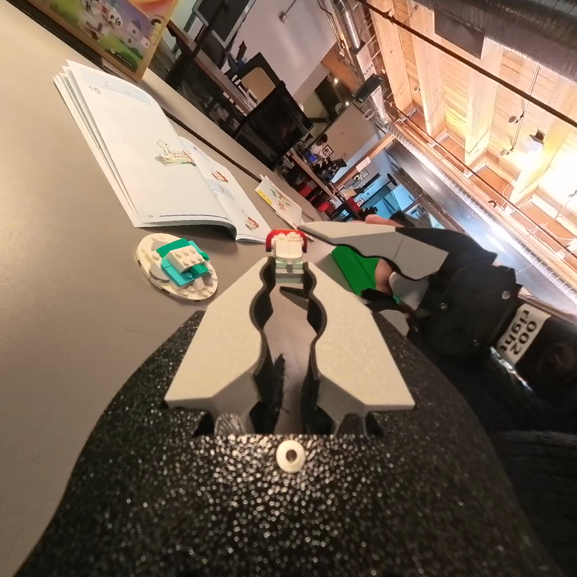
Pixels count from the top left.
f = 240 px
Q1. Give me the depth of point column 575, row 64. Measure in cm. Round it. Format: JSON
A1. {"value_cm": 178}

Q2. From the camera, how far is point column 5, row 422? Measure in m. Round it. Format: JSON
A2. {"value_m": 0.08}

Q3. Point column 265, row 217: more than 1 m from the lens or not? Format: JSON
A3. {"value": false}

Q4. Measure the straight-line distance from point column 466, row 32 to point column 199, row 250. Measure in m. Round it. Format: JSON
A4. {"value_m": 3.75}

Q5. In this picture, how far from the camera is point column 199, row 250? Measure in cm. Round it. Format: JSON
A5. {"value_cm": 21}

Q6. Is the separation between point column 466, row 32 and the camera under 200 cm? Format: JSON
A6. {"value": false}

